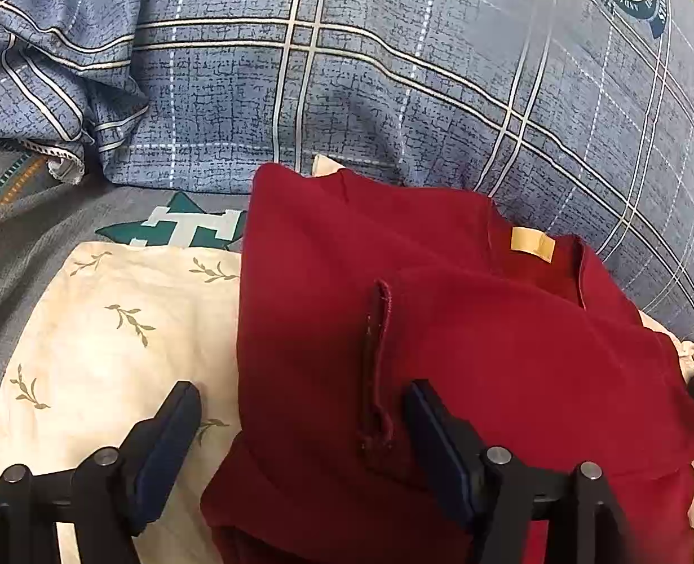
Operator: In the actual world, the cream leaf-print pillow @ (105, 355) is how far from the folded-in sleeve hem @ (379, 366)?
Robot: 10.3 centimeters
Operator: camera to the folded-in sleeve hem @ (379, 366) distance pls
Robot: 11.3 centimeters
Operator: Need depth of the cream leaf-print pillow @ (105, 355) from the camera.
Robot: 10.8 centimeters
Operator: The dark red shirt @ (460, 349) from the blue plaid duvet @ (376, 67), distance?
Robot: 15.8 centimeters
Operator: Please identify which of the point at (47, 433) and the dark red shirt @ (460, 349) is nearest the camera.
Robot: the point at (47, 433)
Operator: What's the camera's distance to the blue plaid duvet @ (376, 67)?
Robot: 17.3 centimeters
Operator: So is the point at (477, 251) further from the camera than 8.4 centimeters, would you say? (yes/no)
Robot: yes
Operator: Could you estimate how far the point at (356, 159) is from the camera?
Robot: 21.4 centimeters
